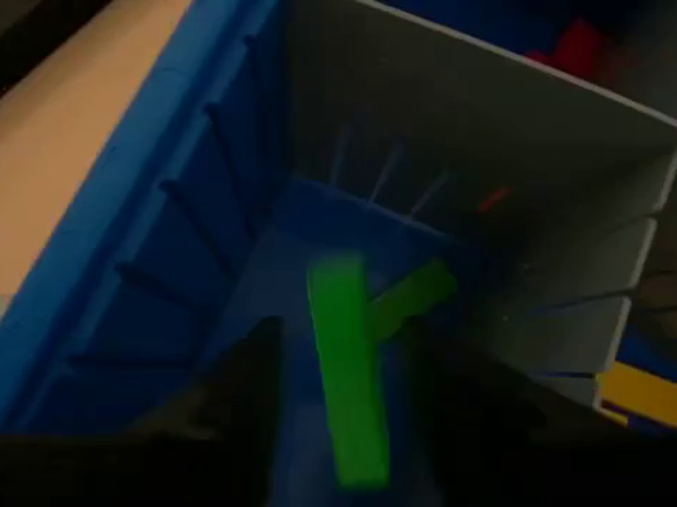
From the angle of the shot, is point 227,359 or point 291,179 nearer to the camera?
point 227,359

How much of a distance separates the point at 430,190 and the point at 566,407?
24.2cm

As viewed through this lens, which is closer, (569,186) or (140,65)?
(569,186)

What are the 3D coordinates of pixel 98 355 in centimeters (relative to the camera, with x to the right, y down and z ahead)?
(-8.4, 3.6, 15.3)

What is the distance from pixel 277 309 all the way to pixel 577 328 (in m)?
0.199

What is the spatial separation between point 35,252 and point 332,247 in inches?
9.32

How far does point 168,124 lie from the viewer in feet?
0.486

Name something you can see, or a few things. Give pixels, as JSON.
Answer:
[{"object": "green block", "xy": [347, 369]}]

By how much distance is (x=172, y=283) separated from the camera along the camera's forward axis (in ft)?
0.640

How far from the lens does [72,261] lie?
13.2 cm

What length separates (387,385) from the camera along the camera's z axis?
1.066 ft

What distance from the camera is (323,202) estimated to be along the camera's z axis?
0.349 m

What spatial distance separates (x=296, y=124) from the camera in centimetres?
28.5

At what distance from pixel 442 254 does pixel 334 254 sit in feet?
0.263

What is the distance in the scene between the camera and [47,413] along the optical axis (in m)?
0.138

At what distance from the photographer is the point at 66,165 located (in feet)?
1.207

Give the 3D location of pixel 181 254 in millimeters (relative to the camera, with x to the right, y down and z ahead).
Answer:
(-67, 0, 190)

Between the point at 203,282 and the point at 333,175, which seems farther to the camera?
the point at 333,175
